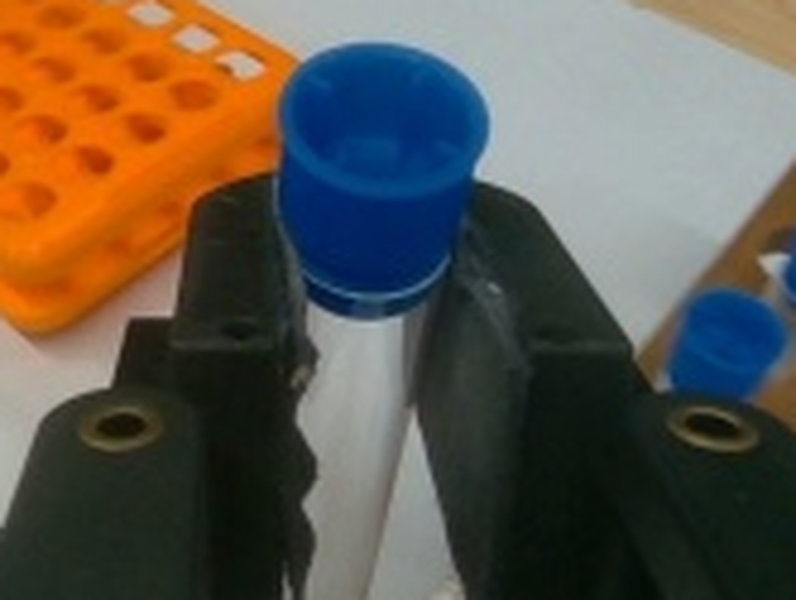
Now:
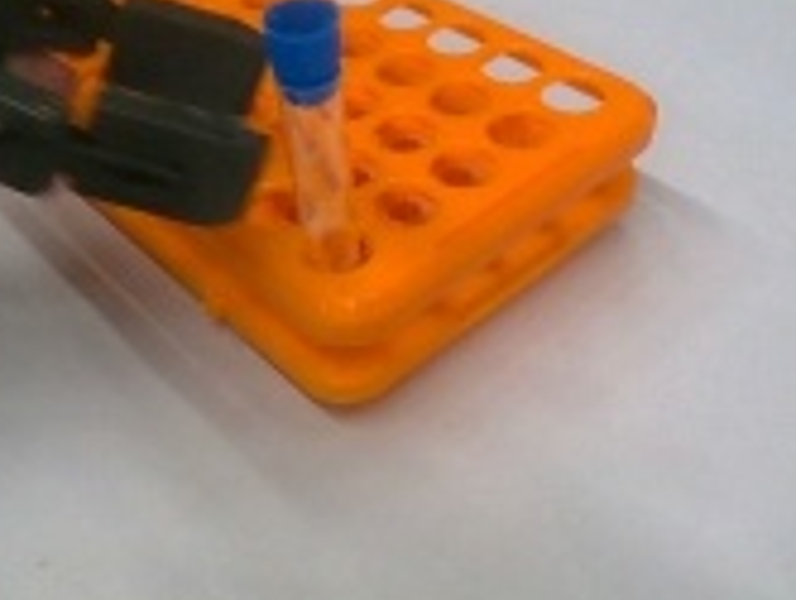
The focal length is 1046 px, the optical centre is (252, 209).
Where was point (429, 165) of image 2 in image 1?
[115, 124]
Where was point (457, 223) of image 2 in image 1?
[131, 174]
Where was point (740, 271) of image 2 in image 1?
hidden
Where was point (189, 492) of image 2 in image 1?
out of view
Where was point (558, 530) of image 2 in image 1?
hidden
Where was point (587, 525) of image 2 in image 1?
hidden
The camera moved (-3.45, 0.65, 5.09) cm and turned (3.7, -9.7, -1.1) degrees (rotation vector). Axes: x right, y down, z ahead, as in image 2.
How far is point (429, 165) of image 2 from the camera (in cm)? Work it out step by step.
Match in image 1: (115, 124)
Lens distortion: small
With the camera's turn undone = (115, 124) rotated by (-3.7, 9.7, 1.1) degrees = (294, 191)
Disparity in x = 294 - 429 = -135 px
Pixels from centre = 294 - 252 = 42 px
Depth = (focal length * move right - pixels from centre * move ahead) / disparity = (1046 * (-3.45) - 42 * 5.09) / (-135) = (-3608.7 - 213.78) / (-135) = -3822.48 / (-135) = 28.3 cm
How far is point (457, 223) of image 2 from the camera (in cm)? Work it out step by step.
Match in image 1: (131, 174)
Lens distortion: small
With the camera's turn undone = (131, 174) rotated by (-3.7, 9.7, 1.1) degrees = (309, 241)
Disparity in x = 309 - 457 = -148 px
Pixels from centre = 309 - 252 = 57 px
Depth = (focal length * move right - pixels from centre * move ahead) / disparity = (1046 * (-3.45) - 57 * 5.09) / (-148) = (-3608.7 - 290.13) / (-148) = -3898.83 / (-148) = 26.3 cm
